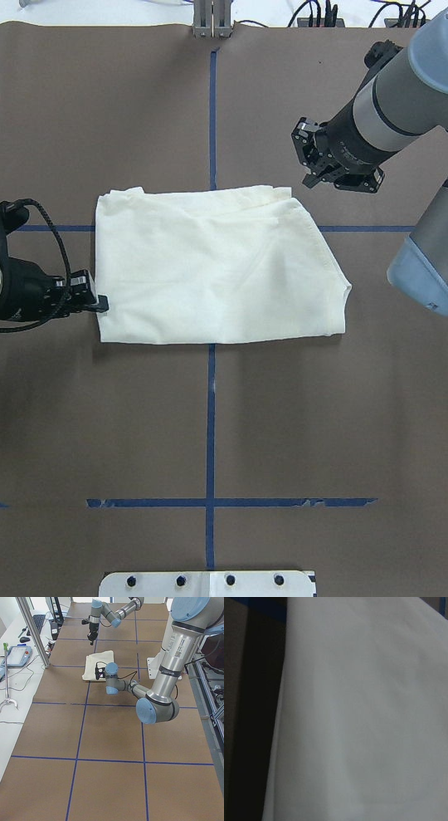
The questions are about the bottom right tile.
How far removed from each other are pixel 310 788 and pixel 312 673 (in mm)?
61

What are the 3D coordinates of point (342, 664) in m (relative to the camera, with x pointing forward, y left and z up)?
(0.179, -0.004, 0.027)

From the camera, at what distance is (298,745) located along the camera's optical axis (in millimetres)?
146

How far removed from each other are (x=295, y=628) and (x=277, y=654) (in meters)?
0.021

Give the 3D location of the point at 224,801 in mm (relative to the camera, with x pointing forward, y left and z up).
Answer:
(139, 56, -46)

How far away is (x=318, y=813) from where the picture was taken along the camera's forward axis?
144mm

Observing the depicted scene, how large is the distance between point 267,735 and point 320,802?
0.047 meters

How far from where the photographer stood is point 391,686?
0.206 meters

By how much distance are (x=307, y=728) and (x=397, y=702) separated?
86 mm

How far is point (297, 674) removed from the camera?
0.151 m

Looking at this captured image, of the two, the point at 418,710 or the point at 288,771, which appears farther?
the point at 418,710

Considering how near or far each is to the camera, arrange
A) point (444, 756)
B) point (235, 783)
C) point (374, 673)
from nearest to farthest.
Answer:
point (235, 783), point (374, 673), point (444, 756)

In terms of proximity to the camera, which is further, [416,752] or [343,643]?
[416,752]

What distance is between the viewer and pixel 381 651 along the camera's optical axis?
0.202 metres

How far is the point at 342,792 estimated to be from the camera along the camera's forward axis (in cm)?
16.1

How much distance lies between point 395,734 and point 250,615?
0.124 meters

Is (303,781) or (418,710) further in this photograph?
(418,710)

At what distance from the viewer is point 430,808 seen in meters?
0.225

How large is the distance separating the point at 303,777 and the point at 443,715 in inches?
5.66

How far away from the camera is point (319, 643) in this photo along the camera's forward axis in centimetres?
16.4

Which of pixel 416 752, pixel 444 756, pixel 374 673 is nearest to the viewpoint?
pixel 374 673

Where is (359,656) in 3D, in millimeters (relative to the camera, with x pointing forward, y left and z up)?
(190, -15, 35)

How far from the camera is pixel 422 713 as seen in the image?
22.4 cm
